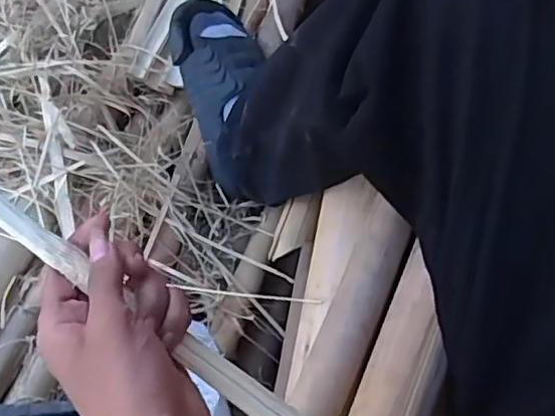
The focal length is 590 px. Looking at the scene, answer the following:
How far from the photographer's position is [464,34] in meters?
0.375

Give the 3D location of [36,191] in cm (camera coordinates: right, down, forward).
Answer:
(-28.3, -1.9, 66.8)

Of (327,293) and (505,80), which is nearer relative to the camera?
(505,80)

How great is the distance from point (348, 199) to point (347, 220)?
0.023 metres

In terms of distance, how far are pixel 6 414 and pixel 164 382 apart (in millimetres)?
409

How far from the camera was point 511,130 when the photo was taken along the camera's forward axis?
0.410m

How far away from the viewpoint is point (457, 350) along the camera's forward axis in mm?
449

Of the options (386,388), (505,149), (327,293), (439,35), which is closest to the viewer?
(439,35)

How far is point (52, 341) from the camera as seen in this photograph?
0.286m

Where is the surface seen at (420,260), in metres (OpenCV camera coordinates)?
(0.113, 0.042, 0.509)

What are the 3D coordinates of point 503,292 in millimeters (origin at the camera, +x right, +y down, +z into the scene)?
(151, 57, 442)

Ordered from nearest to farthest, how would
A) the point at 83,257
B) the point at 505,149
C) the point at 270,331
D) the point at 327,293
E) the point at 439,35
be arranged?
the point at 83,257
the point at 439,35
the point at 505,149
the point at 327,293
the point at 270,331

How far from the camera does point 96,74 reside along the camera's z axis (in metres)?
0.723

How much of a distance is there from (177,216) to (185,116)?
0.144 meters

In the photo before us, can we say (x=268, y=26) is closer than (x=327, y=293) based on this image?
No

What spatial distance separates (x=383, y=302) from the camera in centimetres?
51.6

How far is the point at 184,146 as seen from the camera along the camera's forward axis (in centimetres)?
73.2

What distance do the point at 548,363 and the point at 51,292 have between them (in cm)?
32.9

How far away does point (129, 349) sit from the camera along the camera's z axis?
267 mm

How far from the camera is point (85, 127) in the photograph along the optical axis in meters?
0.692

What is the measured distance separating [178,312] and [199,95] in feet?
1.501

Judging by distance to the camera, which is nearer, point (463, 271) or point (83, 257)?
point (83, 257)

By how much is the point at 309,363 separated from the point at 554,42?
0.288m
